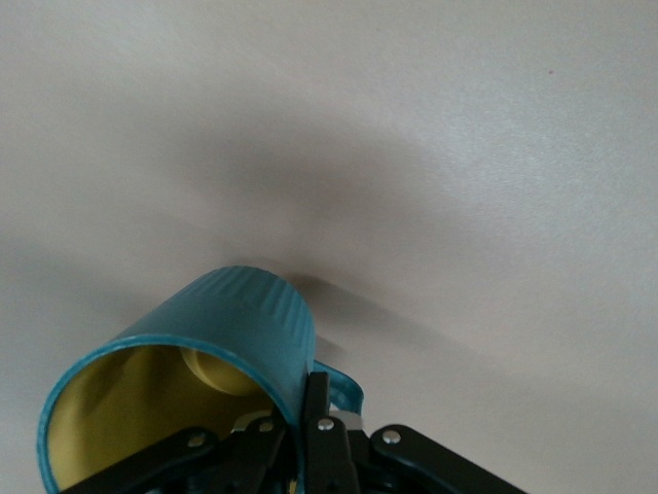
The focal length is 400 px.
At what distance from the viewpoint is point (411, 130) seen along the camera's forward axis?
20.2 centimetres

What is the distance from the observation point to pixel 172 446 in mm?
107

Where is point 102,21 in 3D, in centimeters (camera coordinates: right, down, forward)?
(-12.4, -12.3, 21.3)

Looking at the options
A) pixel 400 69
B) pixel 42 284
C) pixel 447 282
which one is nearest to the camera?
pixel 400 69

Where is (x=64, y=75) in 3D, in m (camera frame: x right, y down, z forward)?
(-0.151, -0.098, 0.223)

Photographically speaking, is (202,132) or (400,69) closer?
(400,69)

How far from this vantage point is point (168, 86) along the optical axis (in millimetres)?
216

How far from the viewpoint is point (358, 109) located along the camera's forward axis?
0.204 metres

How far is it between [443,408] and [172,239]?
0.190m

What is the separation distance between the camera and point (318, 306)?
0.764ft

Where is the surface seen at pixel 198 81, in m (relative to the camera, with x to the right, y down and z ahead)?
(-0.071, -0.090, 0.213)

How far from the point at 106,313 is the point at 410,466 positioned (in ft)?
0.752

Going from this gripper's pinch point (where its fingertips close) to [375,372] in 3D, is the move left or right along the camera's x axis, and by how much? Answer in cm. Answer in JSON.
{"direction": "right", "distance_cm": 3.7}

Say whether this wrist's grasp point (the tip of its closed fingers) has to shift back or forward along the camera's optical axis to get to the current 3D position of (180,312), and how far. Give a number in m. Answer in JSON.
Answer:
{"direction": "back", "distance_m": 0.029}

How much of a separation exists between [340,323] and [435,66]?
0.146 meters

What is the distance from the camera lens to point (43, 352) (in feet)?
0.888

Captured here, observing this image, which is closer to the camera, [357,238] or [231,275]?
[231,275]

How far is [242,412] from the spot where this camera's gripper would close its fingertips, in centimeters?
5.9

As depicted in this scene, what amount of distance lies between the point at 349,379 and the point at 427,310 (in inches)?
2.32

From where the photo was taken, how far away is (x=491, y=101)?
0.194 metres

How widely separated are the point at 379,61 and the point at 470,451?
0.751ft

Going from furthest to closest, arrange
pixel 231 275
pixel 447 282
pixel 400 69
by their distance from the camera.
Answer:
pixel 447 282 → pixel 400 69 → pixel 231 275

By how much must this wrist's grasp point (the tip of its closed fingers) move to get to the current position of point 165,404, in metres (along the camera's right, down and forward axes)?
(-0.067, 0.013, 0.020)

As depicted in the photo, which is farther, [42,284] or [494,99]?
[42,284]

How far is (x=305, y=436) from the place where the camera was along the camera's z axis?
4.46 inches

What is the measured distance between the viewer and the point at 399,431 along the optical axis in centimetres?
11.0

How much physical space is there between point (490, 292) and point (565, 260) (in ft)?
0.134
